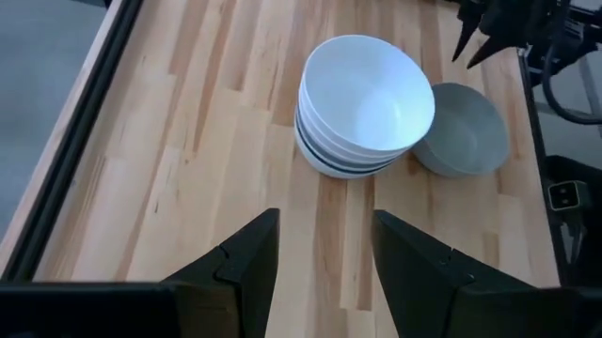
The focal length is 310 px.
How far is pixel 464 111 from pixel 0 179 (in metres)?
1.55

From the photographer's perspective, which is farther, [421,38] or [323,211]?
[421,38]

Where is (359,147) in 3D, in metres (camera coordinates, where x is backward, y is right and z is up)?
(-0.323, 0.060, 0.025)

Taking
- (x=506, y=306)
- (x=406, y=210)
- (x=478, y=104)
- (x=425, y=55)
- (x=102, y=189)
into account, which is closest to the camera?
(x=506, y=306)

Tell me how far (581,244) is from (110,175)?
0.73 m

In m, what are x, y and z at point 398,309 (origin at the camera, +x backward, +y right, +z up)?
(-0.083, 0.026, -0.038)

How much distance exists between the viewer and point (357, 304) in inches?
16.06

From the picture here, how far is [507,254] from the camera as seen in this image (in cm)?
47.8

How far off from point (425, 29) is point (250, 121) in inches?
16.40

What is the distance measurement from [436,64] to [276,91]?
12.82 inches

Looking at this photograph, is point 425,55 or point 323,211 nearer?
point 323,211

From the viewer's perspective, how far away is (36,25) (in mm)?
1375

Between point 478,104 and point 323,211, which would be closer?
point 323,211

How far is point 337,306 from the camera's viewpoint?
402 mm

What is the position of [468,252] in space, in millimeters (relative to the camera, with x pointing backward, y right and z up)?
(-467, 256, -125)

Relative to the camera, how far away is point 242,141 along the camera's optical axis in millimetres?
450

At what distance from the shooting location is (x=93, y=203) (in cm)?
38.2

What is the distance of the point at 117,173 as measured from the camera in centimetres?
39.9

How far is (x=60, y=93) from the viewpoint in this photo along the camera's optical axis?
1.29m

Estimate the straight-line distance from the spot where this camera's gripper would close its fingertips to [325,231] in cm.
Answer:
33.0

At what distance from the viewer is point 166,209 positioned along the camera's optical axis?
0.40 meters

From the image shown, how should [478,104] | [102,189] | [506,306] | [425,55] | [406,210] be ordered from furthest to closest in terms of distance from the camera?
[425,55]
[478,104]
[406,210]
[102,189]
[506,306]

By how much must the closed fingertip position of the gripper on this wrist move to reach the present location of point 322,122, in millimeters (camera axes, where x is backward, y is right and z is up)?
(-212, 10, 71)

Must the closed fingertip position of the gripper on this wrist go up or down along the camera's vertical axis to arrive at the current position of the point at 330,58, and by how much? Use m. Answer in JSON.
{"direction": "up", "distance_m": 0.150}

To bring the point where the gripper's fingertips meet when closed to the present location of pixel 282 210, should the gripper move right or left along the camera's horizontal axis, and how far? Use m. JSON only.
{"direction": "left", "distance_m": 0.038}

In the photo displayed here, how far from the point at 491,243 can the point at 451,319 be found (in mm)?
506

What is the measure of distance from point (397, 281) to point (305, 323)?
1.133ft
